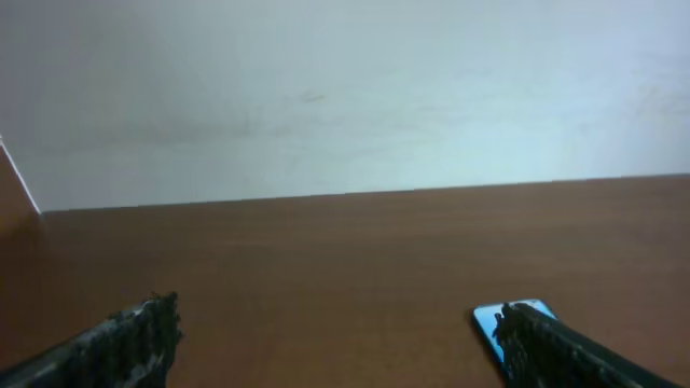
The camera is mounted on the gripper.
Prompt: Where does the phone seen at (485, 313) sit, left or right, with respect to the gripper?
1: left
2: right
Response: 2: right

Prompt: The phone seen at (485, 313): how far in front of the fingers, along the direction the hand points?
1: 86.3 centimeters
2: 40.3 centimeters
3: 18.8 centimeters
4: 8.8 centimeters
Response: 3: 18.8 centimeters

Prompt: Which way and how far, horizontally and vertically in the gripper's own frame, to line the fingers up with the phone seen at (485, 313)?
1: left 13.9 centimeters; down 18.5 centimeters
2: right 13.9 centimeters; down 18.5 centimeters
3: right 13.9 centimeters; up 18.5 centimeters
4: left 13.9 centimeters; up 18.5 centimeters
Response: 2: right 13.9 centimeters; down 18.5 centimeters

